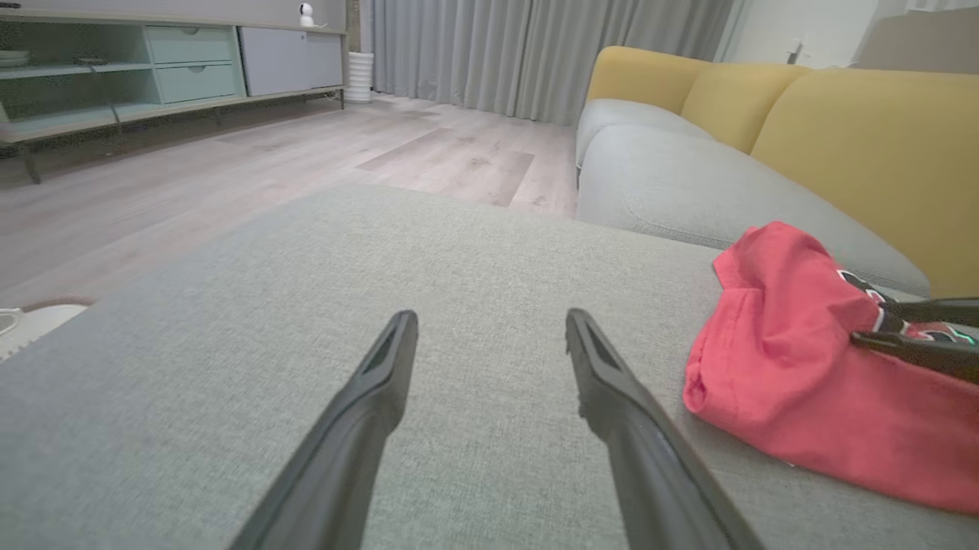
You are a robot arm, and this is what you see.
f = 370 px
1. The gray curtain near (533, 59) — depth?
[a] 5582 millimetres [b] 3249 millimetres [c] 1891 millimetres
b
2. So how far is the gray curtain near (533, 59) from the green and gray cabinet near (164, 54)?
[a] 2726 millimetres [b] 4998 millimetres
a
